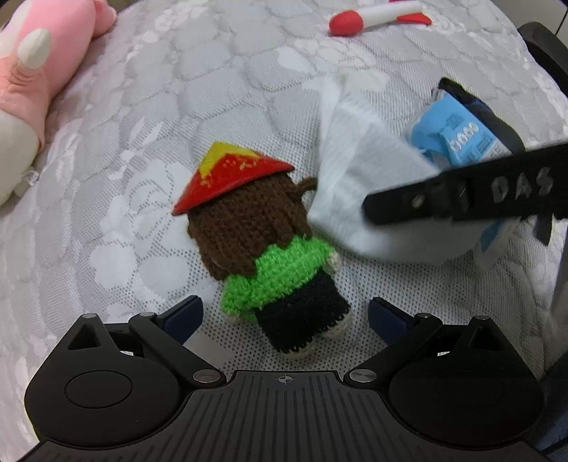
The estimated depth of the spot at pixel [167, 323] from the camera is 4 in.
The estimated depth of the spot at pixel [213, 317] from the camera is 6 in.
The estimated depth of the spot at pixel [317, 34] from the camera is 10 in.
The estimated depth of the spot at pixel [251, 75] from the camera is 9 in.
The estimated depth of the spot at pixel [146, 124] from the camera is 9 in.
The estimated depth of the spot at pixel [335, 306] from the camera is 5 in.
